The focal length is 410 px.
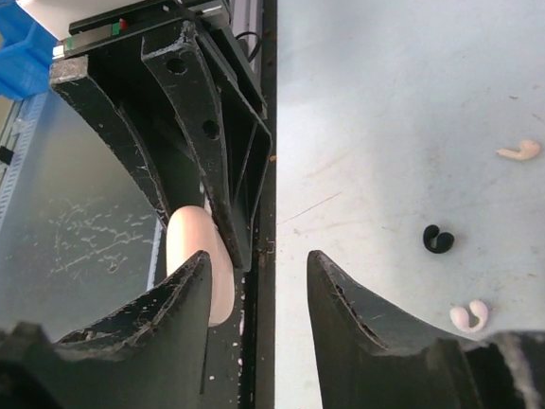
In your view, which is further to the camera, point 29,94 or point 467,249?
point 29,94

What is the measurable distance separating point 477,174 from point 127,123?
12.50 inches

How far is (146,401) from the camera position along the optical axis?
0.209 ft

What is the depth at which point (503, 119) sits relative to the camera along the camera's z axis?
38.7 cm

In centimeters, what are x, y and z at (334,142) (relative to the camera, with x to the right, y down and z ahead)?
(6.8, -6.9, 45.7)

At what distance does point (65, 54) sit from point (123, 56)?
24mm

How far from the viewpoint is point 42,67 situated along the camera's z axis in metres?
0.74

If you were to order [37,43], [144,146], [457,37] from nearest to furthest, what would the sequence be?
[144,146] < [457,37] < [37,43]

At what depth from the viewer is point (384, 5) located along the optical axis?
51.9 cm

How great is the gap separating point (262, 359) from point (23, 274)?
1.332ft

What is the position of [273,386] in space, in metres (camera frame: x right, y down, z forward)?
(0.001, 0.166, 0.369)

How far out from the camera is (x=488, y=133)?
387 mm

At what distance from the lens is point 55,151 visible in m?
0.69

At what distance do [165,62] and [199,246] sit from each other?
7.9 cm

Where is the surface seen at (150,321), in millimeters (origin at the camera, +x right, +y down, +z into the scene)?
(-25, 24, 82)

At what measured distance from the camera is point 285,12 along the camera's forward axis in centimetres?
59.7

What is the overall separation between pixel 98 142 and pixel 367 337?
65.5 centimetres

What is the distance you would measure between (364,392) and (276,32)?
0.59 meters

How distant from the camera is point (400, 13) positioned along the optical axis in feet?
1.64

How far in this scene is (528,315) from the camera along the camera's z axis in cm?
31.1

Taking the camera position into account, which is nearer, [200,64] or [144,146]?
[200,64]

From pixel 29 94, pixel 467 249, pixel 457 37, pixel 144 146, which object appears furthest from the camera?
pixel 29 94
